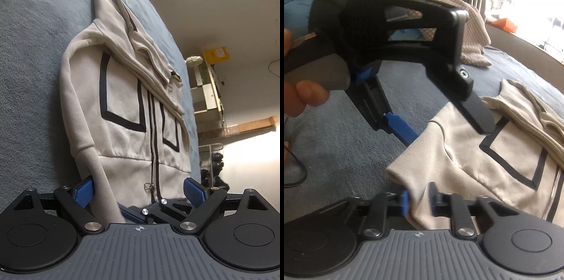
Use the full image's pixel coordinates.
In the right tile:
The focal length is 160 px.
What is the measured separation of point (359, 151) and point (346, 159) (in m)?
0.022

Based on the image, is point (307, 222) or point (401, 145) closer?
point (307, 222)

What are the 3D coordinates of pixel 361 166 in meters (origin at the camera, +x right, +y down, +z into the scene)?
(-0.080, 0.034, 0.193)

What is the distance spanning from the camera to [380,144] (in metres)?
0.219

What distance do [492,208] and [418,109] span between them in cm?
22.6

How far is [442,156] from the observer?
0.199 meters

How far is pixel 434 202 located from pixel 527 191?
6.83 inches

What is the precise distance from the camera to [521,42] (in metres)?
1.151

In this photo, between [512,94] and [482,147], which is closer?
[482,147]

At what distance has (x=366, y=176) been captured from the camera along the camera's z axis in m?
0.186

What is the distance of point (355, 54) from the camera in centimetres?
9.5

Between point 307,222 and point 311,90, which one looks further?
point 311,90

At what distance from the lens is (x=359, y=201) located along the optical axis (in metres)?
0.080

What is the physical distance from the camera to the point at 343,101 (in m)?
0.273

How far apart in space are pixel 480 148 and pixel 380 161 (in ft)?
0.474

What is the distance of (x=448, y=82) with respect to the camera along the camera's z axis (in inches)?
3.35

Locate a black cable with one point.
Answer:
(305,173)

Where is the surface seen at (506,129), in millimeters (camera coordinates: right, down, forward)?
(158, -21, 276)
